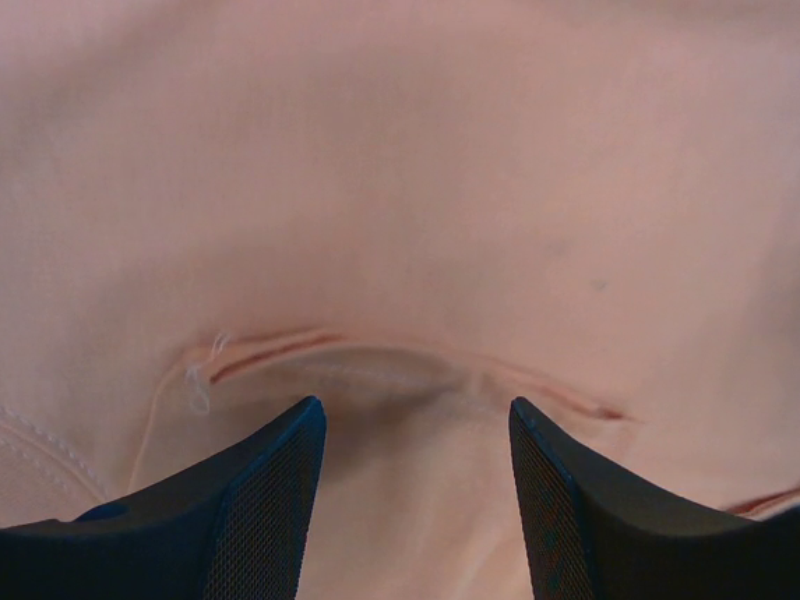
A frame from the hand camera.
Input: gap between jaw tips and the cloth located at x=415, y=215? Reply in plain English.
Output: Approximately 5.3 cm.
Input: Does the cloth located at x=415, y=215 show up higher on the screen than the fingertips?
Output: Yes.
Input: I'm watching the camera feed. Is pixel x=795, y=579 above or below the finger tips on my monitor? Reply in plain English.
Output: Pixel x=795, y=579 appears below the finger tips in the picture.
